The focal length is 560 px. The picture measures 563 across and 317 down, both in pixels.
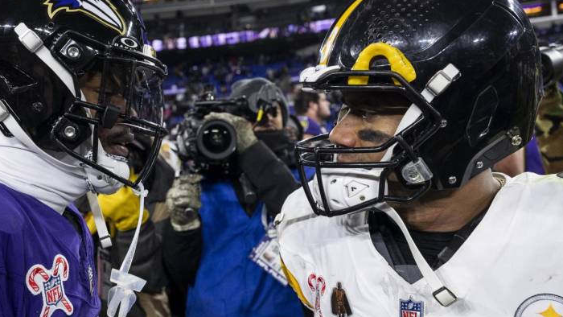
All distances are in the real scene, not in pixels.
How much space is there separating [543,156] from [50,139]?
280cm

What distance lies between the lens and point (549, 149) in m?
3.24

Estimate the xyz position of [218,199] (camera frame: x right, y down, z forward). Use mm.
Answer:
(-313, 200, 2754)

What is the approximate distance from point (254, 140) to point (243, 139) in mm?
61

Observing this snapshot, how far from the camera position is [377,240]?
1.52 m

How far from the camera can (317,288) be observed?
1523 mm

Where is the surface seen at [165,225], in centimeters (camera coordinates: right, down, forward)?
(-56, 32, 264)

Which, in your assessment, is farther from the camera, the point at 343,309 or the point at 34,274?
the point at 343,309

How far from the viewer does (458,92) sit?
4.74 ft

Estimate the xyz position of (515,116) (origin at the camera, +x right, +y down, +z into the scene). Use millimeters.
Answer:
(591, -106, 1533)

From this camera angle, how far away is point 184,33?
36122mm

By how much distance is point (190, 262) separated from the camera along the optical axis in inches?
103

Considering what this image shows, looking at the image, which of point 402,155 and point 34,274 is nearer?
point 34,274

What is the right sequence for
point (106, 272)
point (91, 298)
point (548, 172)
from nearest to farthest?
1. point (91, 298)
2. point (106, 272)
3. point (548, 172)

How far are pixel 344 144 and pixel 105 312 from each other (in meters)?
1.46

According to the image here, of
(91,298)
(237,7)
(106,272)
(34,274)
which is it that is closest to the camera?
(34,274)

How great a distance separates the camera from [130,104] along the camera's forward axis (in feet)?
4.81

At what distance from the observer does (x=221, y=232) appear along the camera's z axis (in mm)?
2710

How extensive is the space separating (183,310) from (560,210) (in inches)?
88.4

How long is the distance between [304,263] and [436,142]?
474 millimetres

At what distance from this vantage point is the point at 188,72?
35.6 meters

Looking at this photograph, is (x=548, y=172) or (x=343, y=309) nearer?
(x=343, y=309)

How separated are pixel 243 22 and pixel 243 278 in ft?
116
